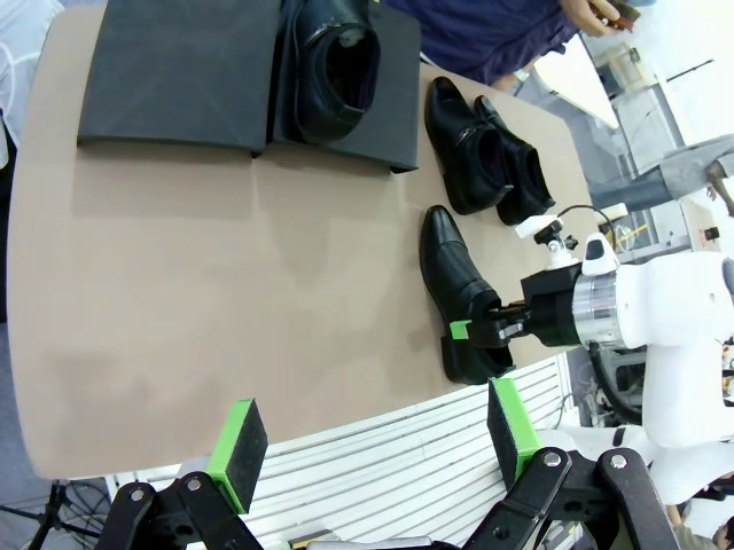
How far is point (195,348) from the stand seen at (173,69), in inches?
Around 12.1 in, point to point.
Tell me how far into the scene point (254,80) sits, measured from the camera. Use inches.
Roughly 16.7 in.
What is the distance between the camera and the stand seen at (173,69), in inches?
14.6 in.
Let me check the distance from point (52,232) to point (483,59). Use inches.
31.7 in or so.
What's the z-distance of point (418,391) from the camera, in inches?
22.5 in from the camera.
